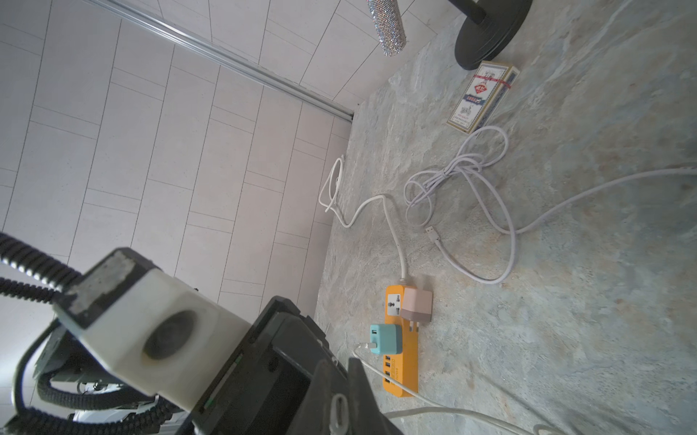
Operator: How far do I shift left or right to line up with the charging plug at (386, 334)?
Robot: 7.2 cm right, more or less.
Operator: Can you tell how far the charging plug at (386, 334) is from the camera?
Robot: It's roughly 37.7 cm from the lens.
